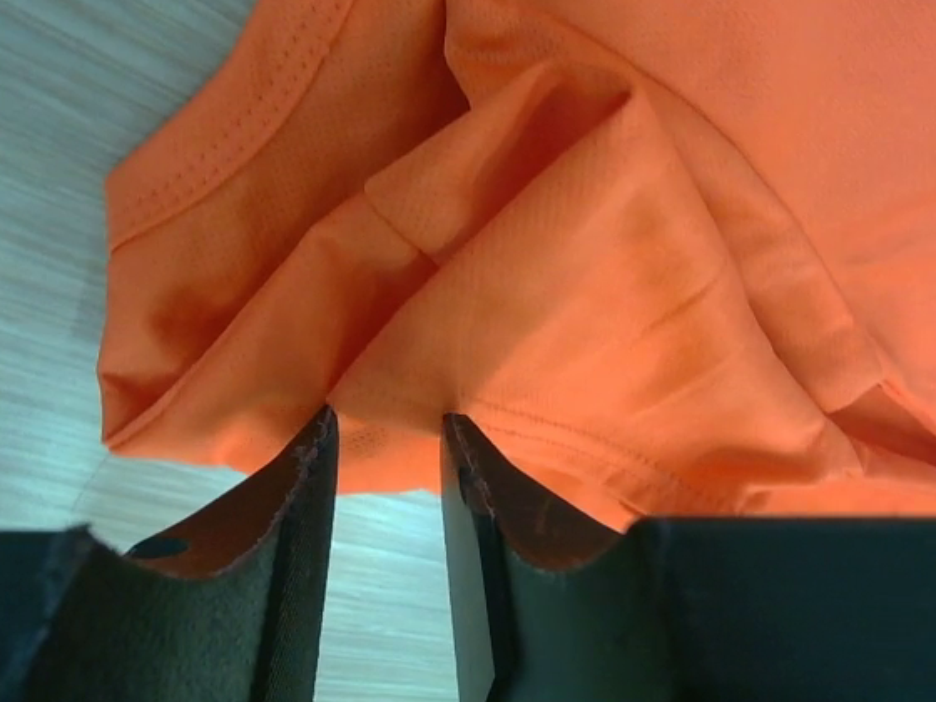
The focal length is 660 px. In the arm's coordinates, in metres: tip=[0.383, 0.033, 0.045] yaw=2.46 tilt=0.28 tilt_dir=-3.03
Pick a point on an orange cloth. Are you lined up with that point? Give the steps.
Orange cloth: at (590, 194)
Spot straight below the gripper: (385, 395)
Gap right in the picture ≈ 0.047 m
Gap up in the picture ≈ 0.044 m
Picture right, in the arm's axes = (cos(yaw), sin(yaw)) = (cos(2.46), sin(2.46)) = (-0.777, 0.630)
Picture up, in the arm's axes = (-sin(yaw), cos(yaw)) = (-0.630, -0.777)
Move = gap right × picture right + gap up × picture up = 0.047 × (-0.777, 0.630) + 0.044 × (-0.630, -0.777) = (-0.064, -0.005) m
New position = tip + move = (0.383, 0.033) + (-0.064, -0.005) = (0.319, 0.028) m
Length of the move = √((-0.064)² + (-0.005)²) = 0.064 m
Lined up (within 0.02 m)? 0.064 ≥ 0.02, so no
